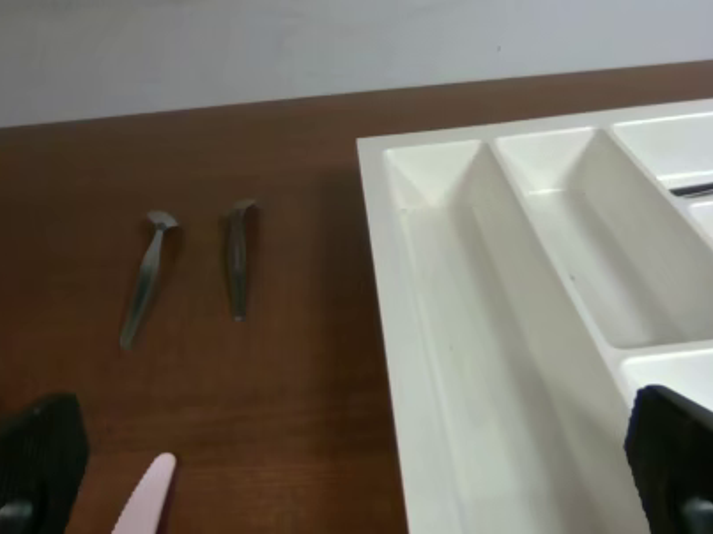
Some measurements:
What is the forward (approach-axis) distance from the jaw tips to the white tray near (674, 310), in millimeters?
Close to 190 millimeters.
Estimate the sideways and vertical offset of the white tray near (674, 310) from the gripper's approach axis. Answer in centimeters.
In the gripper frame, pointing the fingers straight at the white tray near (674, 310) calls for a shift of 17.4 centimeters right and 11.3 centimeters down.
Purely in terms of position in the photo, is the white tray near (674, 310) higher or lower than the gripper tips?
In the photo, the white tray near (674, 310) appears higher than the gripper tips.
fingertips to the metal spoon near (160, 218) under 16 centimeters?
No.
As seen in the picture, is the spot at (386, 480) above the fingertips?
No.
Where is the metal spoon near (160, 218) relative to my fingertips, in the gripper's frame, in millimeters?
Move the gripper 153 millimeters left, 121 millimeters down and 321 millimeters forward.
